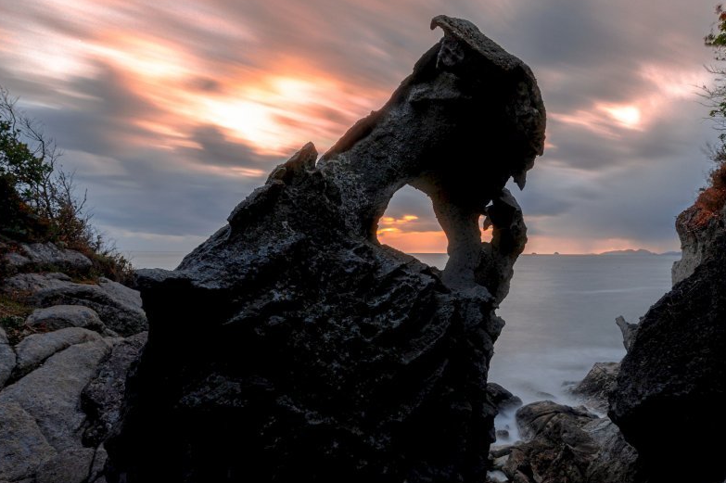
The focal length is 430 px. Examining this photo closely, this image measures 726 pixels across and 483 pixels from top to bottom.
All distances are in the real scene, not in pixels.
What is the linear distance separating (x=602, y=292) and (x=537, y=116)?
74.0 meters

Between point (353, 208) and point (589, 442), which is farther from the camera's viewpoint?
point (589, 442)

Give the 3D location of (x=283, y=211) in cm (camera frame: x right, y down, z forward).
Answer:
(-89, -38, 532)

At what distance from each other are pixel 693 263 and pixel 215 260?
42.6ft

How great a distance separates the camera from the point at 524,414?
560 inches

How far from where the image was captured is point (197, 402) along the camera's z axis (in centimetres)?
467

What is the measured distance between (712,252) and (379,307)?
4.89m

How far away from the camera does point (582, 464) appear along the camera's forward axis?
797 centimetres

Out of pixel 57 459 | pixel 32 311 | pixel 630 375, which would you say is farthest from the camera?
pixel 32 311

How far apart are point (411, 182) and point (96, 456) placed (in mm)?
6313

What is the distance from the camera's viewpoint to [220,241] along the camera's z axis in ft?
17.1

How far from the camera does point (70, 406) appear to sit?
8.10m

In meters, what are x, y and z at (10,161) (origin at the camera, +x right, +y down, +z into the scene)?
(-10.75, -2.60, 15.09)

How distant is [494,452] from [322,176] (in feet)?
30.8

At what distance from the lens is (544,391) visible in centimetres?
2324

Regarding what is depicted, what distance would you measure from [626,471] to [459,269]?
4583mm

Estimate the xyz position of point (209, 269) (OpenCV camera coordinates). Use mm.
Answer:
(-1589, 273, 4951)

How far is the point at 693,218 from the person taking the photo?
11293 mm

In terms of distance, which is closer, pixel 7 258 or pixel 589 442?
pixel 589 442

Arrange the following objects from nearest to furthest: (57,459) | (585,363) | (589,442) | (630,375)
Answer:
(630,375), (57,459), (589,442), (585,363)

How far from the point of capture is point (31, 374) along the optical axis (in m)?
8.48

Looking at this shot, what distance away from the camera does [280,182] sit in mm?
5365

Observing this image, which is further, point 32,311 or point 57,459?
point 32,311
